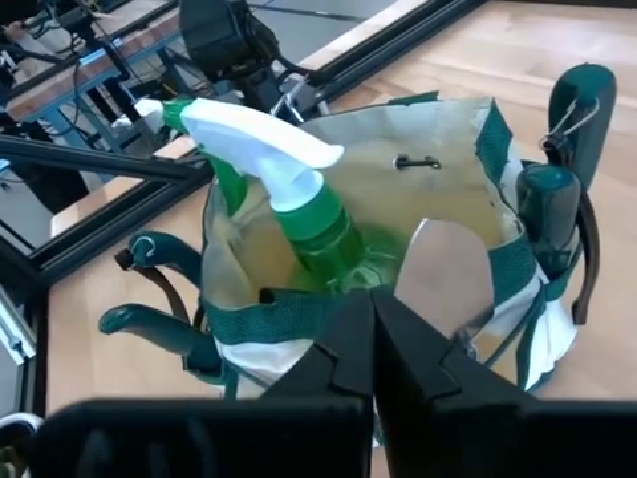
depth from camera for the spot at pixel (612, 268) Answer: ~26.3 cm
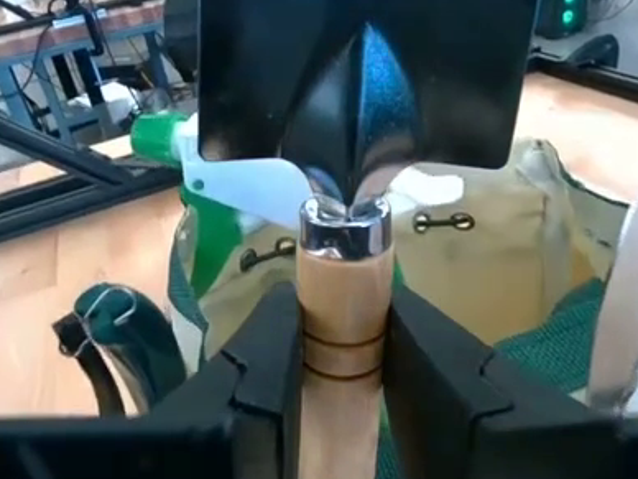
depth from camera for the spot at pixel (252, 71) Answer: ~8.0 cm
